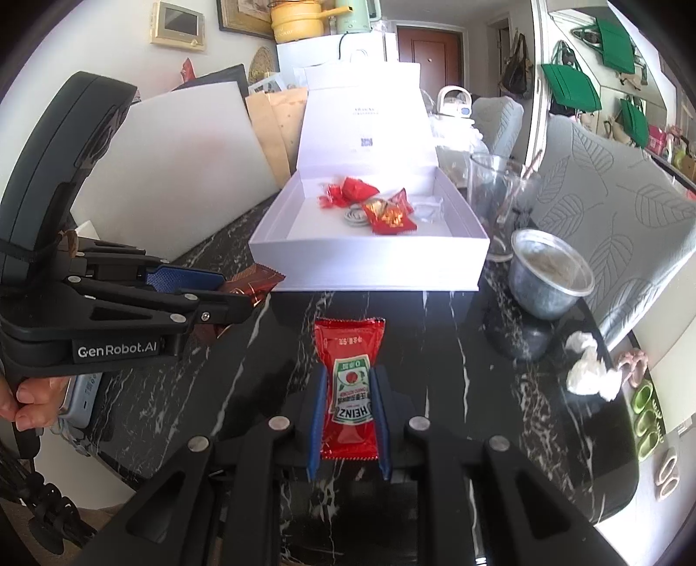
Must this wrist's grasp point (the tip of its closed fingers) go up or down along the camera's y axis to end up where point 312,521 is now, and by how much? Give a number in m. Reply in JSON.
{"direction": "down", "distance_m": 0.099}

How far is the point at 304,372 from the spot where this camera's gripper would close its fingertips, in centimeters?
8.3

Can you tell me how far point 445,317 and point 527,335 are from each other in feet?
0.272

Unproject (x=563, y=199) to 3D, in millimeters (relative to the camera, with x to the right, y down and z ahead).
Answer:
(437, -204, 376)

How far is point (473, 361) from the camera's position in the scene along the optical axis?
7.67 inches

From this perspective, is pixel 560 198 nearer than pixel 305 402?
No

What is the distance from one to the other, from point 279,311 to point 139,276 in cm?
13.8

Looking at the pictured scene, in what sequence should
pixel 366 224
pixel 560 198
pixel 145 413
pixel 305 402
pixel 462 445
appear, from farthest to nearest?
pixel 560 198 > pixel 366 224 > pixel 145 413 > pixel 305 402 > pixel 462 445

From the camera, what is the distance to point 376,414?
0.287 feet

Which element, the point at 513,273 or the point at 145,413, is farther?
the point at 513,273

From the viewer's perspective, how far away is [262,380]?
0.199 m

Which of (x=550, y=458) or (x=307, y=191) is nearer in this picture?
(x=550, y=458)

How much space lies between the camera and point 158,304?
0.313 ft

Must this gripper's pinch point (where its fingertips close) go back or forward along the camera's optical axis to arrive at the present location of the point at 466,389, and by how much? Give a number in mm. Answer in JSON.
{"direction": "forward", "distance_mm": 49}

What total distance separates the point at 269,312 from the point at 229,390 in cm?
8.7

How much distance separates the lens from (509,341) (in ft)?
0.665

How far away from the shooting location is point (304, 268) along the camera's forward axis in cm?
24.8

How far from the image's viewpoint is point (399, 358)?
0.669 ft

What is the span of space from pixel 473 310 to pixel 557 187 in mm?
435

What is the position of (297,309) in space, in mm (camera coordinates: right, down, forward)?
(-46, 8, 250)

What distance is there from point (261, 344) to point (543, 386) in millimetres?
245

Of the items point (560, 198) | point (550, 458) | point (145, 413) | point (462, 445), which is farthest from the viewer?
point (560, 198)

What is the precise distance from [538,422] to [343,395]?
6.23 inches

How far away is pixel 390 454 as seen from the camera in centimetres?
6.5

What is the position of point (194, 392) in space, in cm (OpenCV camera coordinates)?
(-12.9, 7.7, 19.1)

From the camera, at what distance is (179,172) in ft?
0.987

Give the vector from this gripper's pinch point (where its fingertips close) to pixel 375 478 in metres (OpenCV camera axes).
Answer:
(0.017, 0.075, 0.012)
